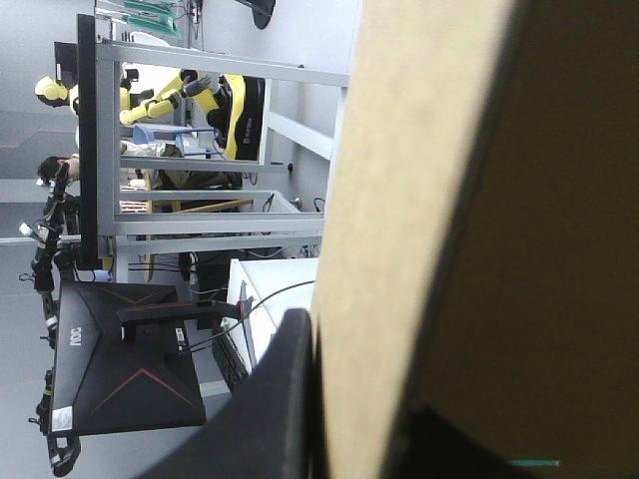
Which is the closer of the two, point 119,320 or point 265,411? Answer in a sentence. Between point 119,320 and point 265,411, the one that comes first in depth is point 265,411.
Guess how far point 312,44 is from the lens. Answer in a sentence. Along the camera's viewing axis, point 312,44 is 249 cm out.
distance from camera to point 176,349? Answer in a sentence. In this image, the depth of point 176,349 is roughly 148 cm.
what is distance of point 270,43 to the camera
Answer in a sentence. Relative to the camera, point 270,43 sits at a depth of 302 cm.
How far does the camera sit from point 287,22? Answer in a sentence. From the lens, point 287,22 is about 278 cm away.
